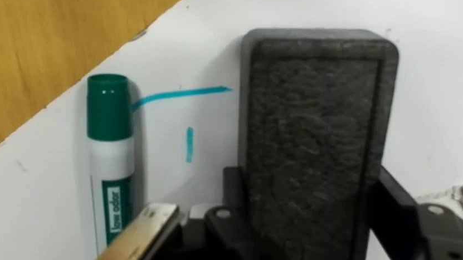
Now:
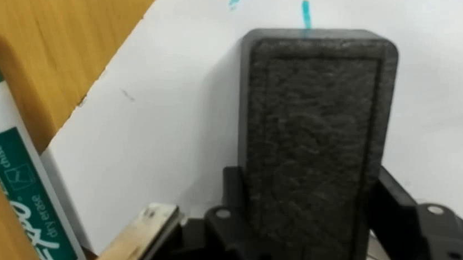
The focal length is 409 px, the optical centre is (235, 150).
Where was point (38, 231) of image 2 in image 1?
moved
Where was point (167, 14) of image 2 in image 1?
[139, 61]
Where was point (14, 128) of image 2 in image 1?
moved
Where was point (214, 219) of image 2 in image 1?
on the gripper
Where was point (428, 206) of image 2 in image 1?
on the gripper
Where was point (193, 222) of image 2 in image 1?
on the gripper
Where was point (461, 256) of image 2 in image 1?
on the gripper
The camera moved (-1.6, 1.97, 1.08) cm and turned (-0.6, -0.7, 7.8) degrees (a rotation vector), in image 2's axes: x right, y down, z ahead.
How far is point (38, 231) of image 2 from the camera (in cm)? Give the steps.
In image 1: it moved, so can't triangulate
Depth ~ 17.3 cm
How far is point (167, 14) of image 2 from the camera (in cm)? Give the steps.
In image 1: (139, 61)
Lens distortion: small
Corrected for the turn = (139, 61) rotated by (0.6, 0.7, -7.8) degrees = (133, 70)
Disparity in y = 70 - 14 = 56 px
Pixels from centre = 70 - 150 = -80 px
Depth = (focal length * move down - pixels from centre * move ahead) / disparity = (409 * 1.97 - (-80) * 1.08) / 56 = (805.73 - (-86.4)) / 56 = 892.13 / 56 = 15.9 cm
